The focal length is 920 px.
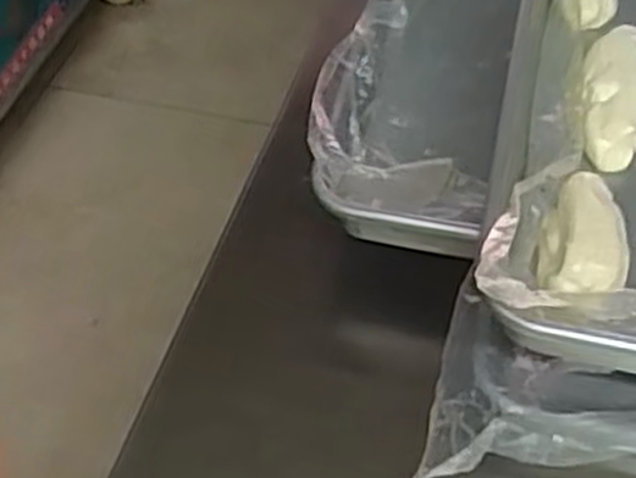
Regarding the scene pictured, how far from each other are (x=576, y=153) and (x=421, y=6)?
232mm

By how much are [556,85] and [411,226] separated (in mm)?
127

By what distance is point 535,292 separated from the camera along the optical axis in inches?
21.14

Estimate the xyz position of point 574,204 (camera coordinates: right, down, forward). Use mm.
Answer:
(142, -20, 515)

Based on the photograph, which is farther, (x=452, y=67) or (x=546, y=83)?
(x=452, y=67)

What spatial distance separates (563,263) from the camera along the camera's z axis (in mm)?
528

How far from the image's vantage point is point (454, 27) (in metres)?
0.70

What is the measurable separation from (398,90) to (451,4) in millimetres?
110

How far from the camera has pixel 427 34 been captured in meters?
0.70

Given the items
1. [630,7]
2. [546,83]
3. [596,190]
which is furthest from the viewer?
[630,7]

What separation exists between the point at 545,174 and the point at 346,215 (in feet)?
0.38

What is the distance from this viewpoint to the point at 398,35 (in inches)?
25.48

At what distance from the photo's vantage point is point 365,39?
2.012 ft

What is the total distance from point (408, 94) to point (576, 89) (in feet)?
0.44

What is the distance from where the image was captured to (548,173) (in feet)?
1.72

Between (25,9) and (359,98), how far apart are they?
1.51 meters

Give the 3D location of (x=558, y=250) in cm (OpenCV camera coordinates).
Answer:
(13.6, 0.6, 52.7)

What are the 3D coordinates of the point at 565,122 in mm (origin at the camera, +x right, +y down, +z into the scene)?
(144, -68, 536)

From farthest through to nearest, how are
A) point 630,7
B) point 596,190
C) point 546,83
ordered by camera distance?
point 630,7
point 546,83
point 596,190

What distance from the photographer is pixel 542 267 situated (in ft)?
1.74

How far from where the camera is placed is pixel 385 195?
53.6 centimetres

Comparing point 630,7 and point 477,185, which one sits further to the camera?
point 630,7
